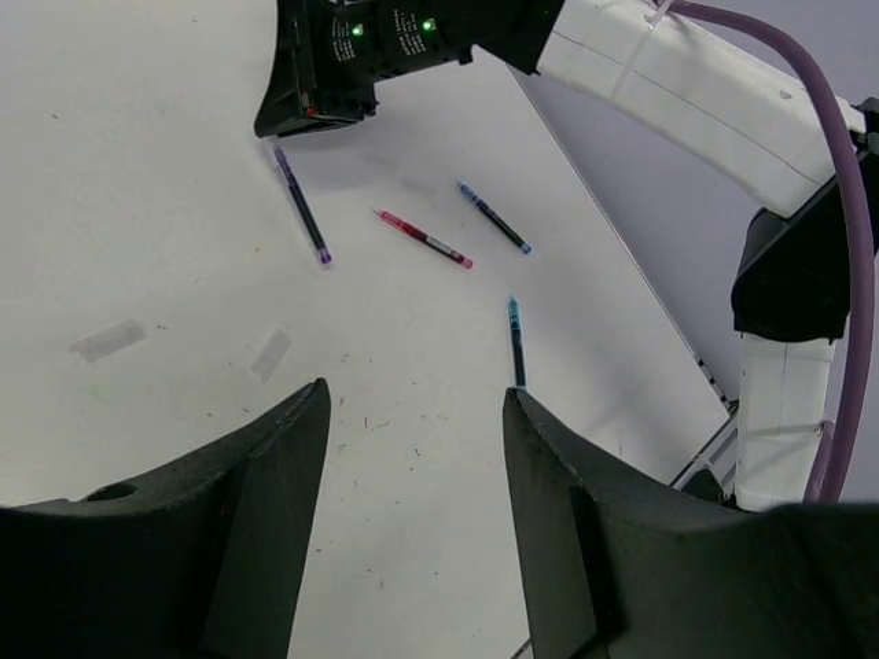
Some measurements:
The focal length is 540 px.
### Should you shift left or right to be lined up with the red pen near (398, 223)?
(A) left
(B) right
(A) left

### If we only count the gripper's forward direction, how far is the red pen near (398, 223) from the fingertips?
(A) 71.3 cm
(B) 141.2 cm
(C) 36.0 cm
(C) 36.0 cm

